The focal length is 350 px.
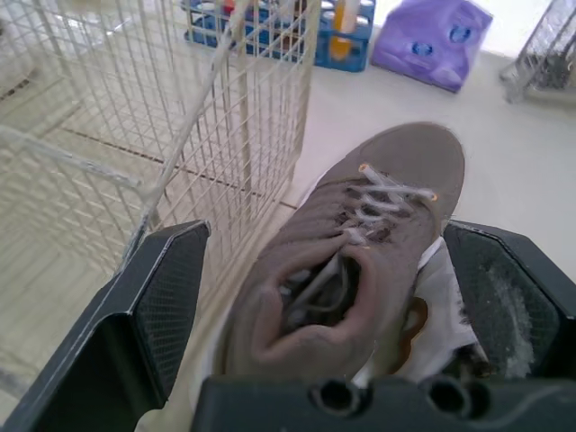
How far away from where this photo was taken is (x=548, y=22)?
0.36 metres

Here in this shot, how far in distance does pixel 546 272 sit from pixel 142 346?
77 mm

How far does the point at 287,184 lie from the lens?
0.28m

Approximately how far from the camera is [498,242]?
7.7 centimetres

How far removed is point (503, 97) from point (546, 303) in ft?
1.42

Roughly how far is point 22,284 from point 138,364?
238mm

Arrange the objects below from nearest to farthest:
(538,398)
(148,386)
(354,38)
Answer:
(538,398)
(148,386)
(354,38)

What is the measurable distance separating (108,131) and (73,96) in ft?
0.21

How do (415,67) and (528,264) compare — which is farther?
(415,67)

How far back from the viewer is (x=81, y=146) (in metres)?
0.31

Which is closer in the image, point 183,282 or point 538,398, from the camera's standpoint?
point 538,398

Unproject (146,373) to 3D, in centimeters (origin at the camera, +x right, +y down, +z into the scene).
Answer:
(-2.7, 3.0, 6.5)

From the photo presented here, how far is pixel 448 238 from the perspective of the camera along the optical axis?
0.321 ft

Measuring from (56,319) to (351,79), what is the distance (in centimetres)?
36.5

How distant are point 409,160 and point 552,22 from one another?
281 mm

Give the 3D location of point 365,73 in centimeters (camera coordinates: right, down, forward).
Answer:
(9.0, -17.0, 41.5)

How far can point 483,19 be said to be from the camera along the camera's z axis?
380 mm

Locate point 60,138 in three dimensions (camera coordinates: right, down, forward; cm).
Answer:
(-20.8, -7.1, 31.4)

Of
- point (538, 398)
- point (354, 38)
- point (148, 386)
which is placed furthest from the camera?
point (354, 38)

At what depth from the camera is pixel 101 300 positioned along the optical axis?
2.44 inches

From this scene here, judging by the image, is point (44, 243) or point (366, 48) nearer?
point (44, 243)

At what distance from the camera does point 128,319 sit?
59 mm

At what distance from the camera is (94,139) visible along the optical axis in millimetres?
320
